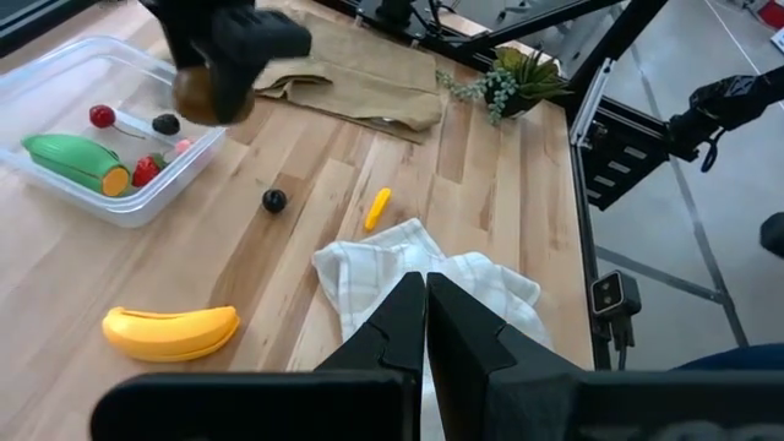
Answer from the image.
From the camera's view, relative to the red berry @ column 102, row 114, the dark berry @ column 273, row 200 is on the right.
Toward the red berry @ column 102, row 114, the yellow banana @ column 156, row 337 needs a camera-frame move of 12.4 centimeters left, 19.9 centimeters up and 11.1 centimeters forward.
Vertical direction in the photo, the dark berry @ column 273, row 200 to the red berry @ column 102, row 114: up.
